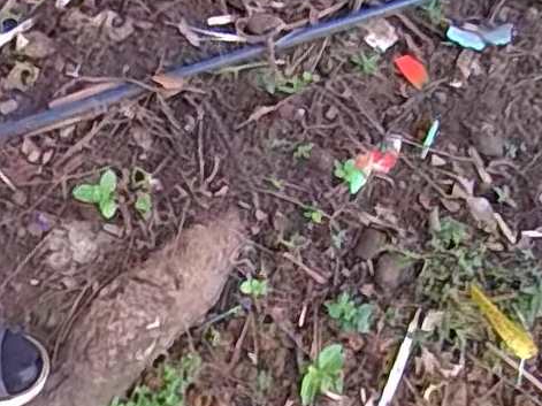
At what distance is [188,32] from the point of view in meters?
1.087

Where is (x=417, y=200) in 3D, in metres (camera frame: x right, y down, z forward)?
(0.204, -0.003, 0.983)

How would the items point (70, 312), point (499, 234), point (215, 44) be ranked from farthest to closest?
point (215, 44)
point (499, 234)
point (70, 312)

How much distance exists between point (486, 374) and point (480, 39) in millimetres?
529

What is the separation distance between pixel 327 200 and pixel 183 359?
28.1cm

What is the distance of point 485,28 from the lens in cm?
112.7

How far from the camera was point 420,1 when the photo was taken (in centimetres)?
111.8

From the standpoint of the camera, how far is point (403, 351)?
896mm

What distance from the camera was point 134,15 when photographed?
1119 millimetres

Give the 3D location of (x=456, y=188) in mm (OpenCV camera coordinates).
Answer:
(262, -21, 999)

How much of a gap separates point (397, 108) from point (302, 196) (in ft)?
0.723

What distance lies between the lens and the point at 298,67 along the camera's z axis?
105.5 centimetres

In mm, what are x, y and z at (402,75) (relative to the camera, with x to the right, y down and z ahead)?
(203, -198, 1084)

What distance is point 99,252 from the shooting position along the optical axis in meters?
0.913

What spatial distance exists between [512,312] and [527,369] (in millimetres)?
75

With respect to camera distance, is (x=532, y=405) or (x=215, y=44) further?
(x=215, y=44)

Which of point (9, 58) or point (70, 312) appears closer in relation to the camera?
point (70, 312)

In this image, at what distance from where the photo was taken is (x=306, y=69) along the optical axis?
3.473 feet

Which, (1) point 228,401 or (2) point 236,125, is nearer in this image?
(1) point 228,401

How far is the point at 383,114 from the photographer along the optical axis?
1047mm

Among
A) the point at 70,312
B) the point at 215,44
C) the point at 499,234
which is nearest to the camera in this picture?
the point at 70,312

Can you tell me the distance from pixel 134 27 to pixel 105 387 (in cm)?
56.0

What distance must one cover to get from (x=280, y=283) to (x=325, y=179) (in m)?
0.160
